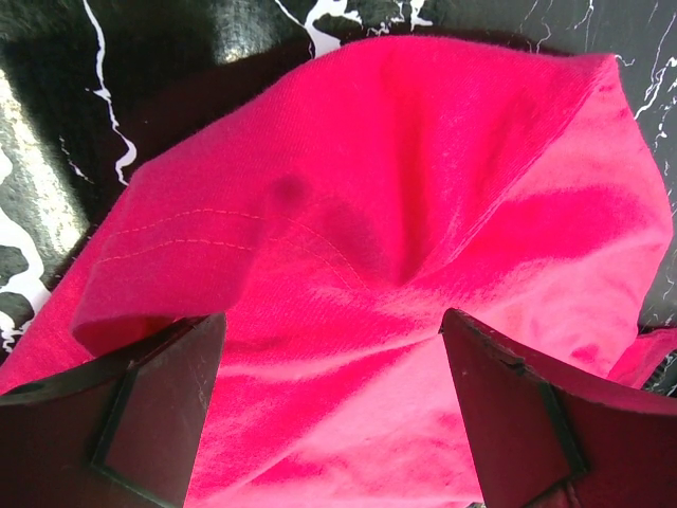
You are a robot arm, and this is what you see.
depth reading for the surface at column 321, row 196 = 11 centimeters.
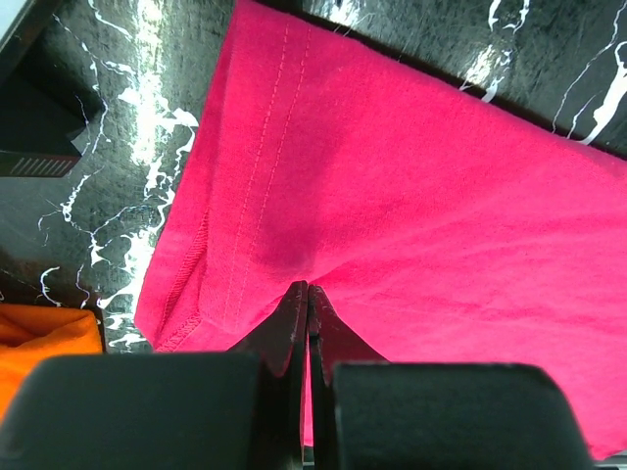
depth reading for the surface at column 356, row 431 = 3 centimeters.
